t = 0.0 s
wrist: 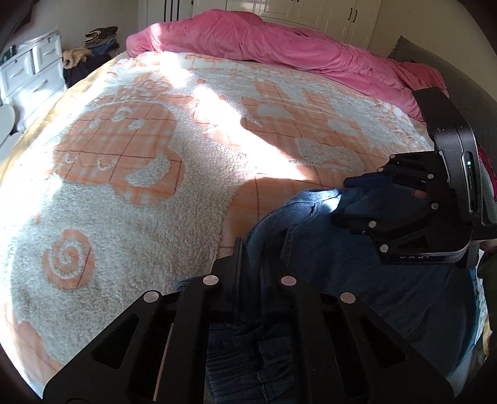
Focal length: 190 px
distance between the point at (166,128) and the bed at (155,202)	4 inches
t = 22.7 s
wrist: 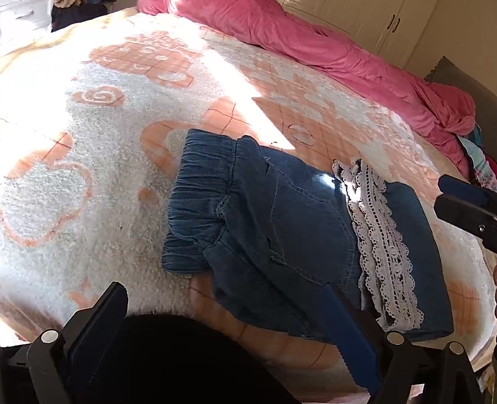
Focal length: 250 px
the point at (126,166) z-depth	9 inches
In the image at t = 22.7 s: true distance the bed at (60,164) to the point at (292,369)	11 inches
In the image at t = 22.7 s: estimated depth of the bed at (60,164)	8 inches
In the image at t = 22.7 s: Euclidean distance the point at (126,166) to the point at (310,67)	33 inches
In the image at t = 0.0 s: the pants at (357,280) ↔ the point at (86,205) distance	10 inches
